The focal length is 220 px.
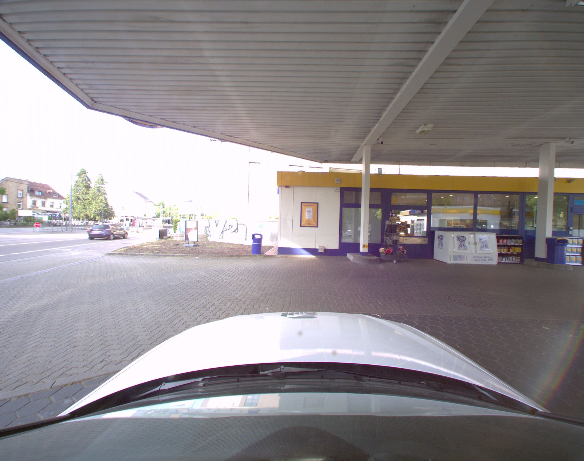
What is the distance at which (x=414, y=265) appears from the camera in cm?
774

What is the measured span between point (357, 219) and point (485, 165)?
23.5ft

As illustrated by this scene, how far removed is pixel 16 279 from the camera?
644cm

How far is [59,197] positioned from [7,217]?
135ft

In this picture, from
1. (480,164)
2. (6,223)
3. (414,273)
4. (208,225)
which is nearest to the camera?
(414,273)

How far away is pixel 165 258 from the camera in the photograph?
31.4 feet

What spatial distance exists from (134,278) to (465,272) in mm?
10173

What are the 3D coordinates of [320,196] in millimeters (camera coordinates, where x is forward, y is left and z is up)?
(9327, -1022, 1395)

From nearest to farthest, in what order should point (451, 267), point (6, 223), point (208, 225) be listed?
point (451, 267) < point (208, 225) < point (6, 223)

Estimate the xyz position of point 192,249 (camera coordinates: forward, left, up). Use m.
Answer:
(11.47, 5.46, -1.05)

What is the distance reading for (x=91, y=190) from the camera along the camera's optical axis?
2475 inches

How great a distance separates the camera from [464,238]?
8.26m

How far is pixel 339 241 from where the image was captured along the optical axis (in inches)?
368

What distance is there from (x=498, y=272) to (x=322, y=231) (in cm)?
594

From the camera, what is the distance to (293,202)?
370 inches

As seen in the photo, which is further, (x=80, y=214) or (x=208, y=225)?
(x=80, y=214)

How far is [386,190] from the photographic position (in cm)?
926

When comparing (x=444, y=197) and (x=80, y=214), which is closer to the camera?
(x=444, y=197)

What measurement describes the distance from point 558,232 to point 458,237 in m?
4.77

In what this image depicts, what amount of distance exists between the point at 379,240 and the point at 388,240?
0.98 metres

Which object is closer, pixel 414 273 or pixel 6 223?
pixel 414 273

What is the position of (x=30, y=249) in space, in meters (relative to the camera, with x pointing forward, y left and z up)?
(13.11, 15.91, -1.20)

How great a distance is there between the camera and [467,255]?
8.22m
